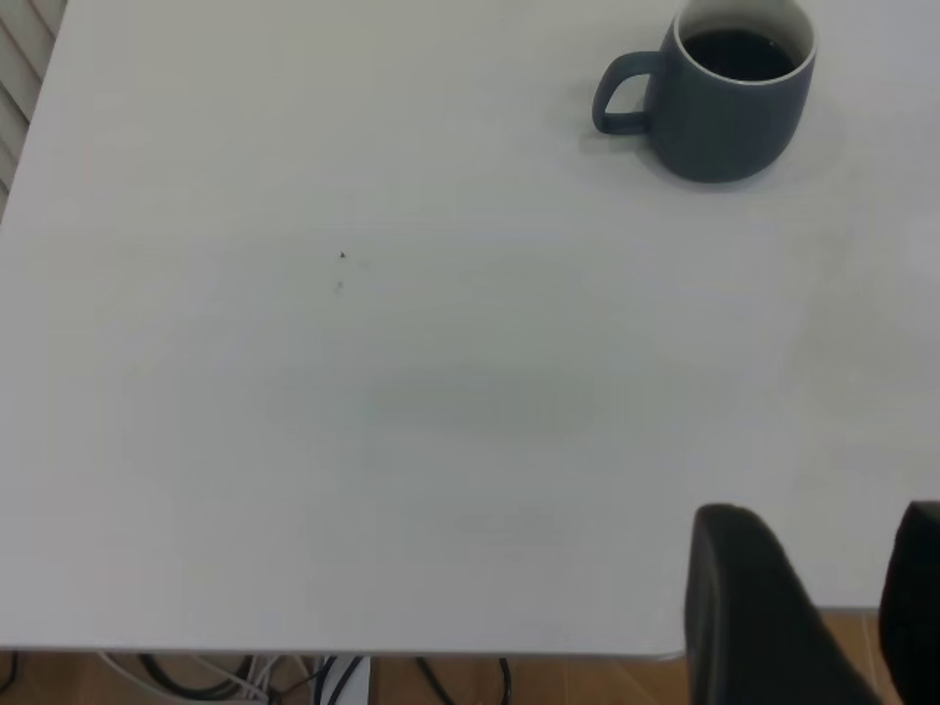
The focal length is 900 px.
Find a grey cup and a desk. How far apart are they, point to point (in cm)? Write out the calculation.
Grey cup: pixel (733, 91), depth: about 49.8 cm
Desk: pixel (369, 442), depth: about 50.4 cm
Offset across the image: about 28.0 cm
Depth offset = 50.4 - 49.8 = 0.6 cm
Distance = sqrt(offset across the image^2 + depth offset^2) = sqrt(28.0^2 + 0.6^2) = 28.0 cm
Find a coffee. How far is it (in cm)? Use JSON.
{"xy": [738, 55], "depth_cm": 56.6}
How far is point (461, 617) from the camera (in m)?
0.460
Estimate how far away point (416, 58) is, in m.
0.626
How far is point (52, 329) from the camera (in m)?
0.544
